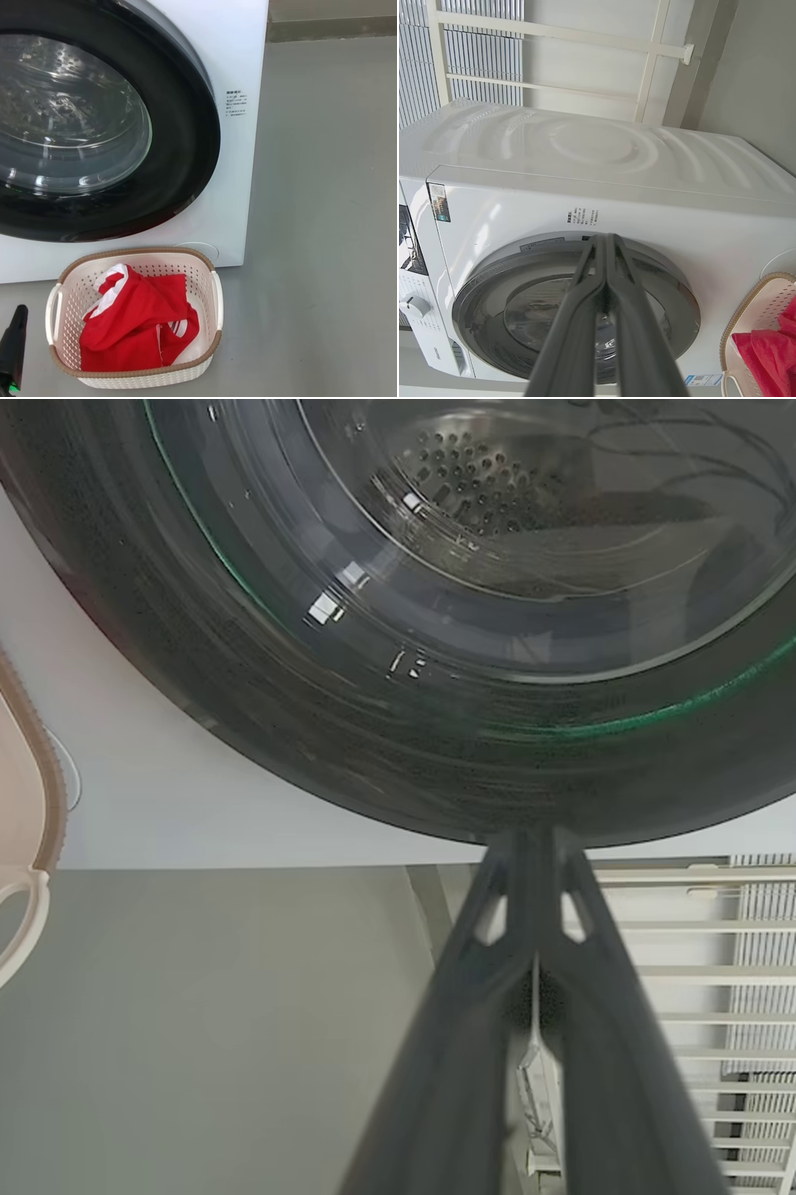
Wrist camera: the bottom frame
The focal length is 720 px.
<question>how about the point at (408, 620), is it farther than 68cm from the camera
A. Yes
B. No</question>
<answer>B</answer>
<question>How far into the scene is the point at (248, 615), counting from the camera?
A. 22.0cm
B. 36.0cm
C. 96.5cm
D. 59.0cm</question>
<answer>B</answer>
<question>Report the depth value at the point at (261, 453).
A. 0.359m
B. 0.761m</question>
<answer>A</answer>
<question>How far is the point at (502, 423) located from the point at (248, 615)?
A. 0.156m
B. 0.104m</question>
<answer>A</answer>
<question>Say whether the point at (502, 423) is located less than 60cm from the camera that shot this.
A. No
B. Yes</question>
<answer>B</answer>
